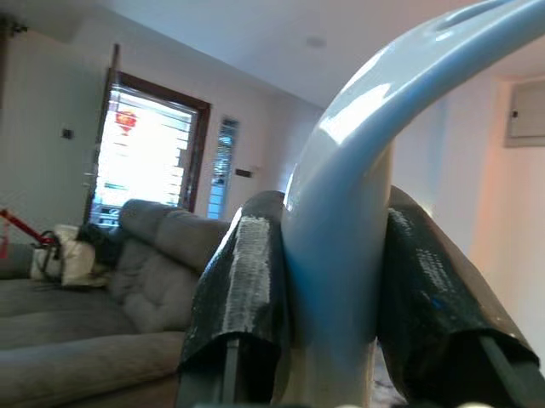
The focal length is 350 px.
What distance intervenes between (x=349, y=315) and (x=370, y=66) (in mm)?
50

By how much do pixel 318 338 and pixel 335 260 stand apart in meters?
0.02

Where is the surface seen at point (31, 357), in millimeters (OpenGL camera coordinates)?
(-598, -396, -855)

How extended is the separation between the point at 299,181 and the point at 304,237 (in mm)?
11

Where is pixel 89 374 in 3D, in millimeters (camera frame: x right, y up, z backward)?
(-443, -428, -832)

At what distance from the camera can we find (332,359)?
74 millimetres

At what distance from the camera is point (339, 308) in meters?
0.07

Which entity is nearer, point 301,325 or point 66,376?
point 301,325

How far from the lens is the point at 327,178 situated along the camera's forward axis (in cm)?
6.0

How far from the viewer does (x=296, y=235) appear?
0.07m

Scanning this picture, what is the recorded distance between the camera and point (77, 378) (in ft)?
2.67

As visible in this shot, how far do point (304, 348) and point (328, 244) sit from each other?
27 millimetres

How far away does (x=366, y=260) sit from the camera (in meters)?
0.07

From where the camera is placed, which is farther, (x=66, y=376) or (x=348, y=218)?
(x=66, y=376)

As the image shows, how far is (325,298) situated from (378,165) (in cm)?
2.8

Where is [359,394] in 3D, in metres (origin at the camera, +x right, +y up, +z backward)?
(0.020, -0.046, -0.080)

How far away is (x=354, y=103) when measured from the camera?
0.204ft

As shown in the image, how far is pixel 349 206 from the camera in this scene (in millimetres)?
61

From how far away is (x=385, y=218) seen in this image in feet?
0.21

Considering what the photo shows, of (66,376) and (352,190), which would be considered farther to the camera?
(66,376)

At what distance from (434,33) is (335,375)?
0.243 ft
